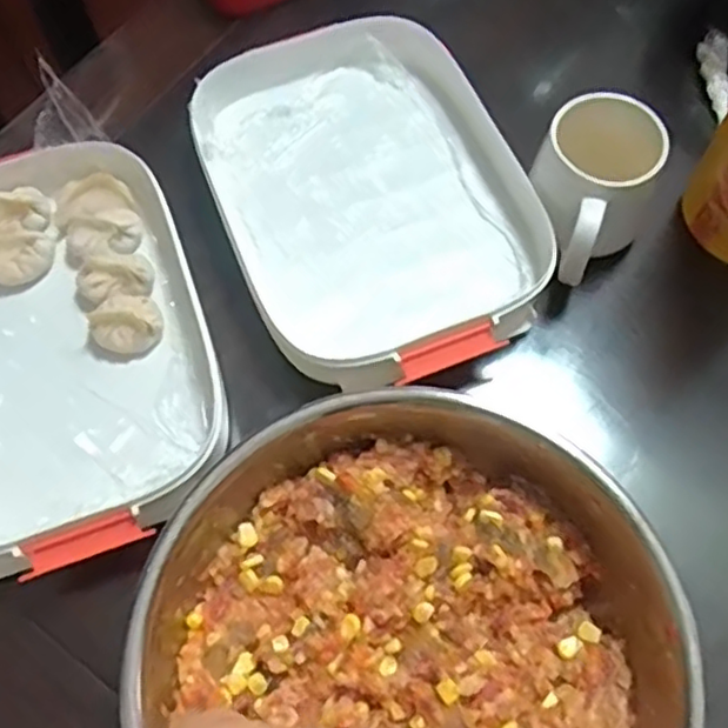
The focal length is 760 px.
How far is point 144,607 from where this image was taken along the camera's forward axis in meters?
0.377

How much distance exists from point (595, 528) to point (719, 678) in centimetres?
16.1

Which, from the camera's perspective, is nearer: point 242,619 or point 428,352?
point 242,619

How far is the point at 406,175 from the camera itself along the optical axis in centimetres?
60.2

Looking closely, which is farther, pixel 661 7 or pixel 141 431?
pixel 661 7

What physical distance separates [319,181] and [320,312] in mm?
121

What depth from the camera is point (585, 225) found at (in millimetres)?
511

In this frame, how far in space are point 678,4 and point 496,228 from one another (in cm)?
39.8

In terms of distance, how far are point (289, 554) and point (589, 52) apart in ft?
2.181

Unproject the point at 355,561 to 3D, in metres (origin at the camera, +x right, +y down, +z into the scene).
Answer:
(-0.005, 0.114, 0.438)

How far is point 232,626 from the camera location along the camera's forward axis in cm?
42.8

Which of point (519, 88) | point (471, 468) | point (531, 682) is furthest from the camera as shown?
point (519, 88)

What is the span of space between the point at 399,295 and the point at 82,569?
0.296 m

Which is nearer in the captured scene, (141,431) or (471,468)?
(471,468)

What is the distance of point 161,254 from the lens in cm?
57.4

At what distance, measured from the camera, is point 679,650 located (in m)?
0.363

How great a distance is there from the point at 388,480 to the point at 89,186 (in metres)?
0.332

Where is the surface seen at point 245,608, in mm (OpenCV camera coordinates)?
(-68, 141, 437)

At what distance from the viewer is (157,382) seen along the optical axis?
0.530 meters

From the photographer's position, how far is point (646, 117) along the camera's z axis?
0.516 meters

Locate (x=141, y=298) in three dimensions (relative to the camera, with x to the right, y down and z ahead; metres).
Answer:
(-0.160, -0.047, 0.545)

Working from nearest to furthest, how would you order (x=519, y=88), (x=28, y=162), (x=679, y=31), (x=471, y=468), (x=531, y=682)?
(x=531, y=682), (x=471, y=468), (x=28, y=162), (x=679, y=31), (x=519, y=88)

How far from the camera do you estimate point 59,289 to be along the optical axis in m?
0.568
